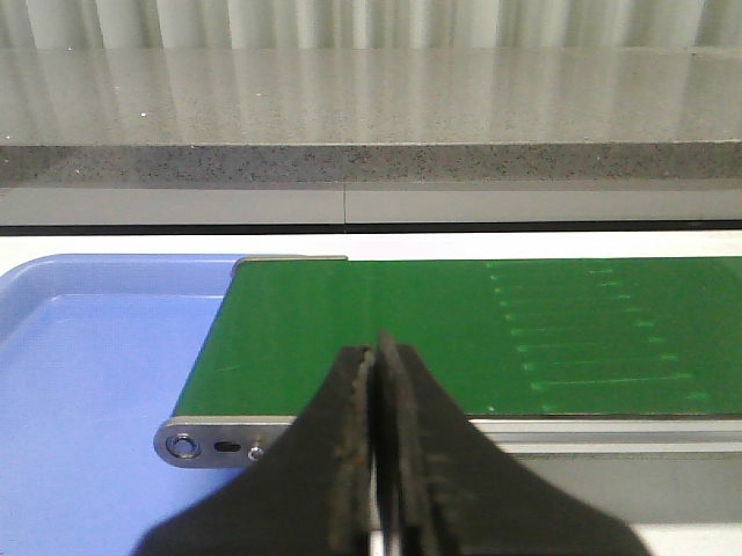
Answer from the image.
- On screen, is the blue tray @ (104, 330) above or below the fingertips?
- above
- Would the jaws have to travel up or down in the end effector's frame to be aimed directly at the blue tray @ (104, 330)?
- down
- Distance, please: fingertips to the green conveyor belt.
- 21.8cm
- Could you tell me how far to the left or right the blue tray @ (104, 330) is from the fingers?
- 19.5cm to the left
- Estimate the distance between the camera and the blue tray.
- 43.0cm
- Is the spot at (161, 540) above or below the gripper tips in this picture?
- below
